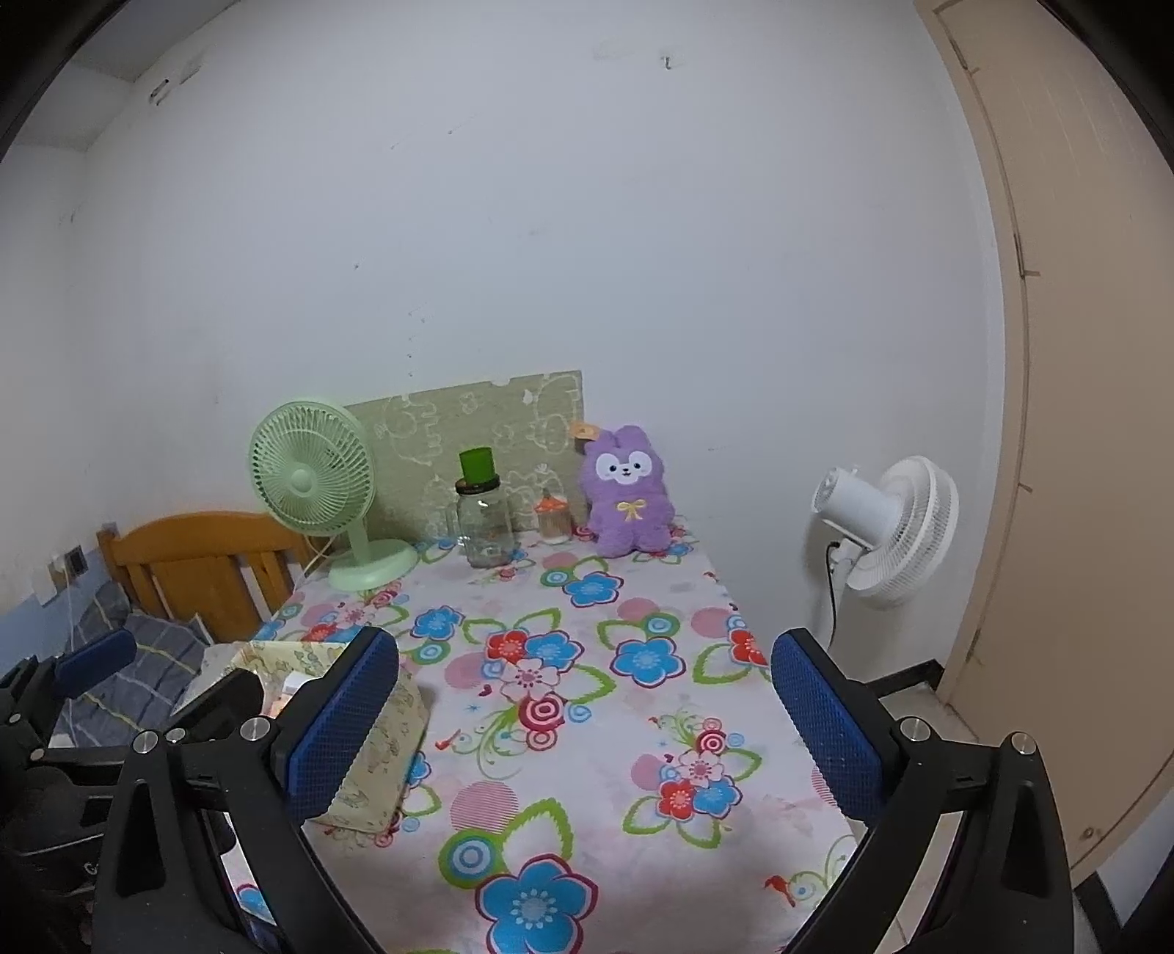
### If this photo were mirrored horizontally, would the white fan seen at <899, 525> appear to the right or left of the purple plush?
left

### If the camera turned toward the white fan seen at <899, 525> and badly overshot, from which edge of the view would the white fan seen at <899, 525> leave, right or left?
left

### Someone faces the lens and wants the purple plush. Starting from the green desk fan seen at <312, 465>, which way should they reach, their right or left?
left

